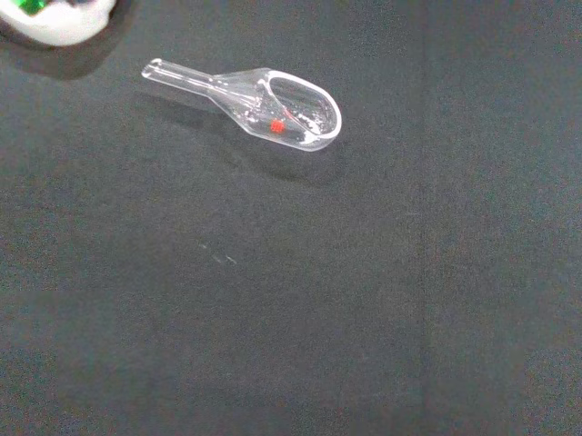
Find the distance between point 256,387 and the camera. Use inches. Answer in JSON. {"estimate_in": 9.4}
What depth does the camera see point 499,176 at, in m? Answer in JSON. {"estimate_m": 0.327}
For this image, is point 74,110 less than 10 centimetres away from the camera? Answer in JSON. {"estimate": false}
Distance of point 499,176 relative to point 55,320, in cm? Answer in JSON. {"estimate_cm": 24.8}
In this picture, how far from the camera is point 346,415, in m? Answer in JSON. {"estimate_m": 0.242}
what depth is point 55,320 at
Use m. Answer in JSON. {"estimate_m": 0.235}
